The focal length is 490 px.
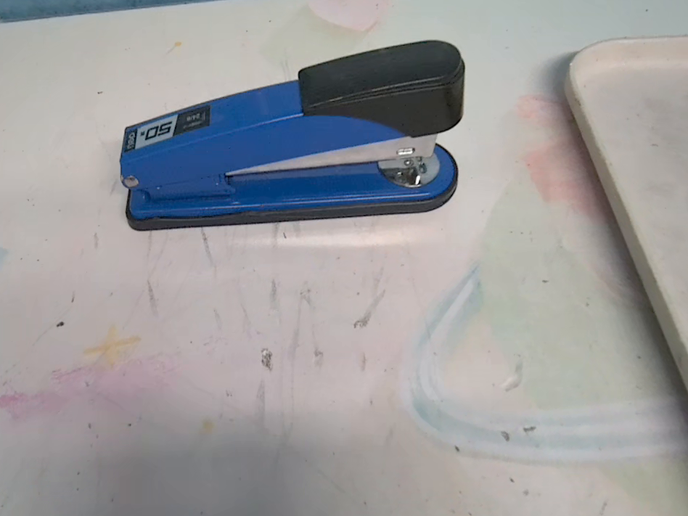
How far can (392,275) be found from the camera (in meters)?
0.219

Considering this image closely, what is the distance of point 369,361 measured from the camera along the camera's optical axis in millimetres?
195

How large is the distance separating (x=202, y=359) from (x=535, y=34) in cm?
27.3

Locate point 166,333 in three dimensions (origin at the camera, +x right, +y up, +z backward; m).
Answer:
(-0.075, -0.030, -0.193)

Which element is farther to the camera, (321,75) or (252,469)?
(321,75)

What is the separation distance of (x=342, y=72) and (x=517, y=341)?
121 millimetres

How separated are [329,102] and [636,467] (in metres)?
0.162

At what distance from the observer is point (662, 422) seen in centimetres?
19.0

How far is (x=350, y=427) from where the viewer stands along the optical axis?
0.179m

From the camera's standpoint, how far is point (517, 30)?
0.332 m

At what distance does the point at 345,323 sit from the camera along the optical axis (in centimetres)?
20.3

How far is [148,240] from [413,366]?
0.424ft

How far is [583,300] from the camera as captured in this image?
0.715ft

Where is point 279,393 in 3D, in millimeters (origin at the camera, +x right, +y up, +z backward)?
(-26, -50, -183)

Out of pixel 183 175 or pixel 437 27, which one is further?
pixel 437 27

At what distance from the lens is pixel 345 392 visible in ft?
0.613

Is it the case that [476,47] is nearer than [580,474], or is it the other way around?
[580,474]

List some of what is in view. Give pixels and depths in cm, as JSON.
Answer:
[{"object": "blue stapler", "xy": [293, 146], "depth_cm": 20.5}]
